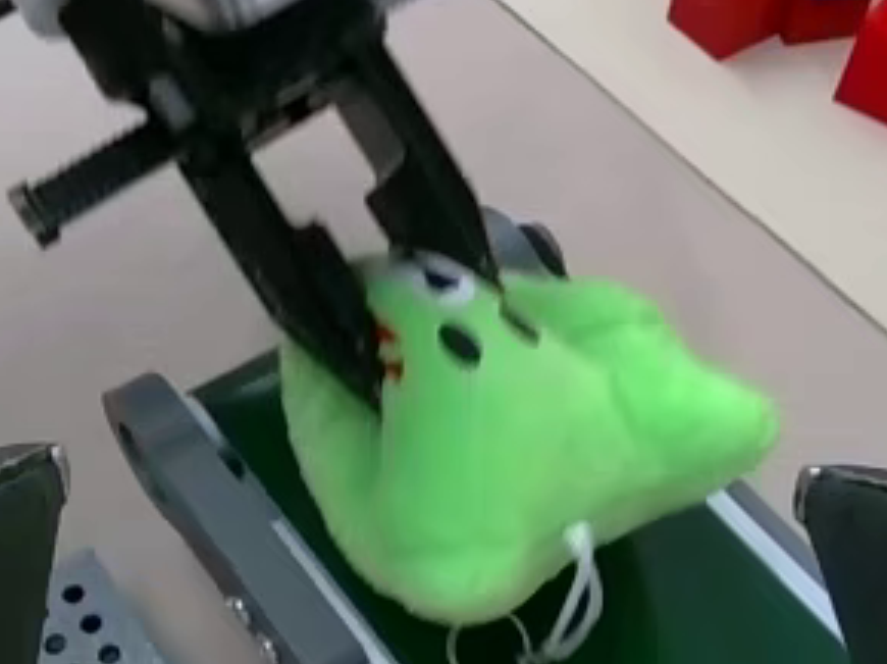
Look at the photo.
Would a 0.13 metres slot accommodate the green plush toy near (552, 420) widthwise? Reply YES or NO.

YES

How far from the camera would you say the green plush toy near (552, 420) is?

21.4 centimetres

